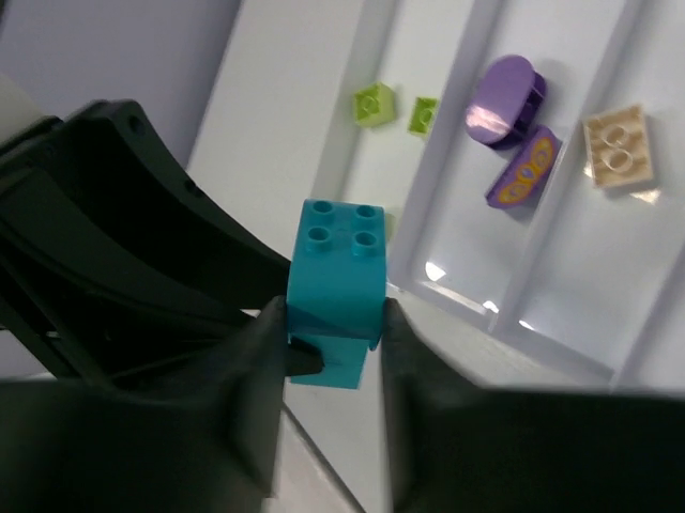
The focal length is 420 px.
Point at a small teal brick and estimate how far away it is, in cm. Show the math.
Pixel: (336, 282)
Edge pixels: (288, 290), (384, 298)
Apparent span = √((384 - 288)² + (298 - 290)²) = 96 px
Actual span ≈ 3.1 cm
Distance = focal length · actual span / apparent span = 420 · 3.1 / 96 = 13.6 cm
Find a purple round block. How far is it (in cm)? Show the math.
Pixel: (505, 104)
Edge pixels: (477, 87), (534, 116)
Apparent span = √((534 - 477)² + (116 - 87)²) = 64 px
Actual span ≈ 4.7 cm
Distance = focal length · actual span / apparent span = 420 · 4.7 / 64 = 30.8 cm
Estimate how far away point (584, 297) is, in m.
0.287
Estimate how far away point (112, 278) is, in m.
0.131
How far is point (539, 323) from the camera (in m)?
0.306
